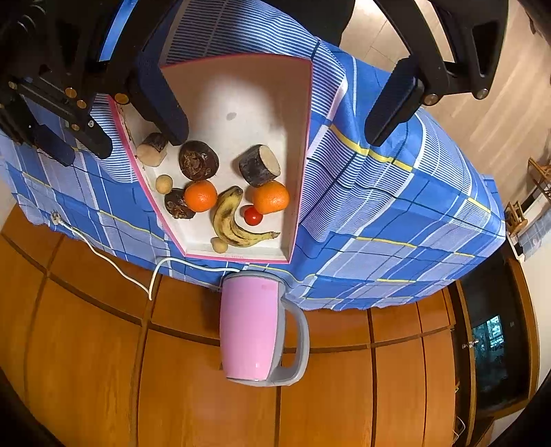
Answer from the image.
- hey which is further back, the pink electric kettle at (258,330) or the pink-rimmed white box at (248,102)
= pink electric kettle
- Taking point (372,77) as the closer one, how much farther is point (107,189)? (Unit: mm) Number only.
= 113
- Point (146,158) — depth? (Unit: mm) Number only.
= 194
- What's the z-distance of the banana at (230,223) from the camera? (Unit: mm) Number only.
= 275
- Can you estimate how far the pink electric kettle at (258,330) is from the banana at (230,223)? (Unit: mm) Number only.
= 229
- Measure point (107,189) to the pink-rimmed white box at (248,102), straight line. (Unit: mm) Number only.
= 290
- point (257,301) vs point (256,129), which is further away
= point (257,301)
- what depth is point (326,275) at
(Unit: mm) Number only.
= 450
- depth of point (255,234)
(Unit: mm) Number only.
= 322
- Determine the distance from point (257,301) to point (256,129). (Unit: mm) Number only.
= 328
